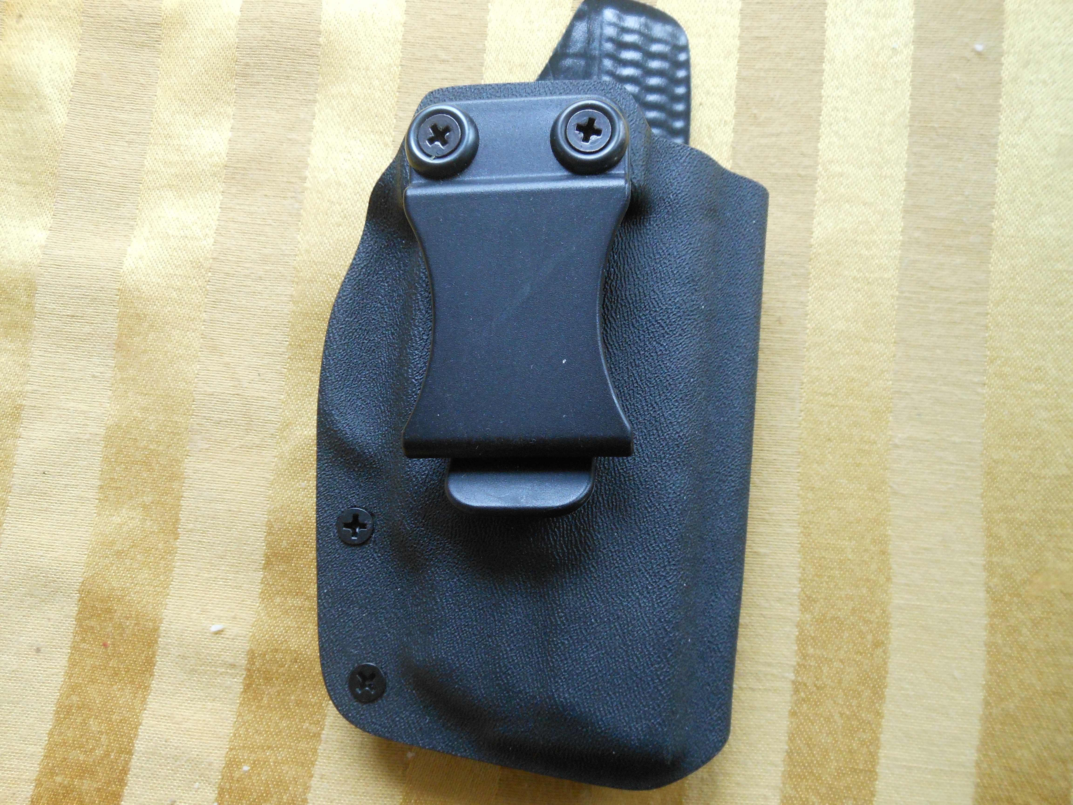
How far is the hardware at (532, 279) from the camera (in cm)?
13.8
